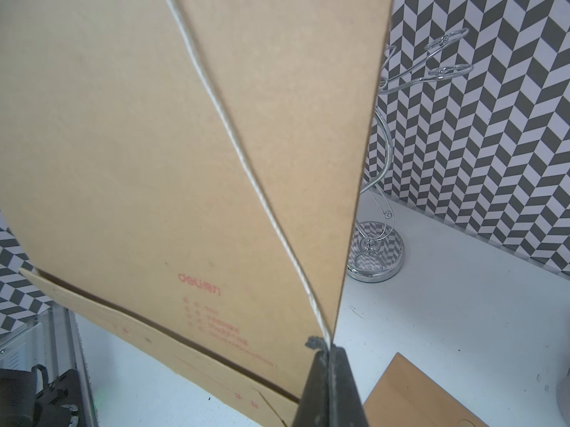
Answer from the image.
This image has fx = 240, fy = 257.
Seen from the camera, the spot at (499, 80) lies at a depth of 325 millimeters.
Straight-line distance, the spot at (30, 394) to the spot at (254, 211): 498 millimeters.
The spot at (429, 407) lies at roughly 307 millimeters from the camera.
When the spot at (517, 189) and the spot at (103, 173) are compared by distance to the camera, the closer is the spot at (103, 173).
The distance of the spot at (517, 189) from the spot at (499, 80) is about 171 millimeters.
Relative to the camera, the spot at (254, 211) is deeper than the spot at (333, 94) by 27 millimeters.
